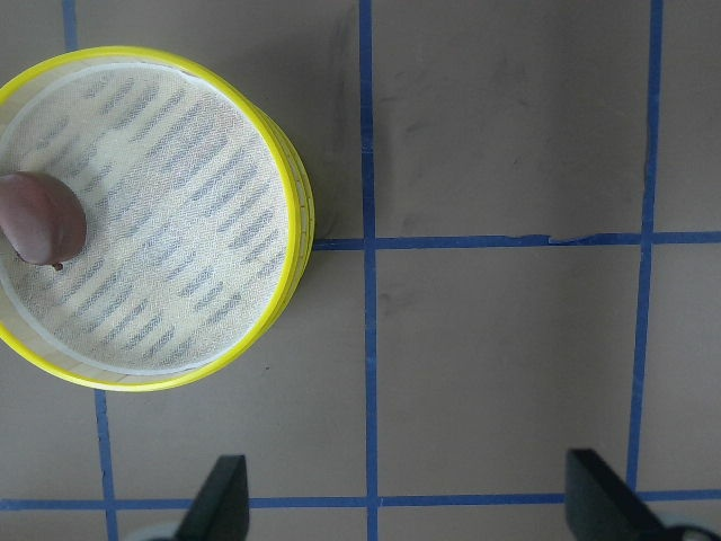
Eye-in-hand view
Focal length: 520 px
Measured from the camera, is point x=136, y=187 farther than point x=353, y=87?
No.
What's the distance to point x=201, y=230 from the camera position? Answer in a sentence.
Its depth is about 0.358 m.
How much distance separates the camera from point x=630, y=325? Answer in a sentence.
The camera is 0.456 m from point x=630, y=325.
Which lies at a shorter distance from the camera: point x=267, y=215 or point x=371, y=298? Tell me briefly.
Closer: point x=267, y=215
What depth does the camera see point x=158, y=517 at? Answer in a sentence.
That's 0.484 m.
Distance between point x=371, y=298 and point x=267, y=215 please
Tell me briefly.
Somewhere around 0.136 m.
